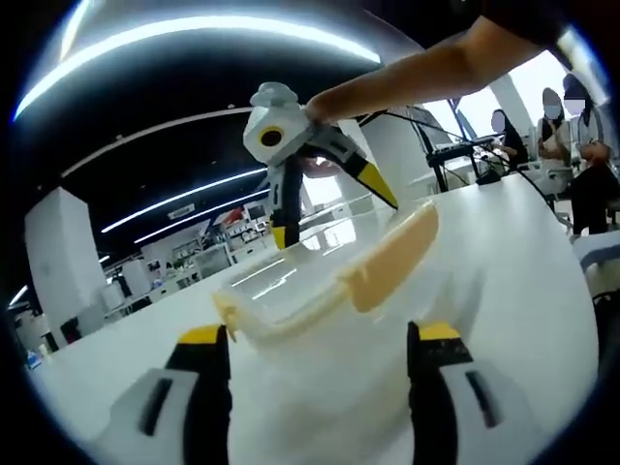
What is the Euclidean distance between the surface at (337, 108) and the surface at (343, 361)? About 28.8 centimetres.
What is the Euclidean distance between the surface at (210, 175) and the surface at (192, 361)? About 501.8 centimetres.
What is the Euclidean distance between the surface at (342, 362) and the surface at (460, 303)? About 10.7 centimetres.
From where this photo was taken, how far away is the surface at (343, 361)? About 13.3 centimetres.
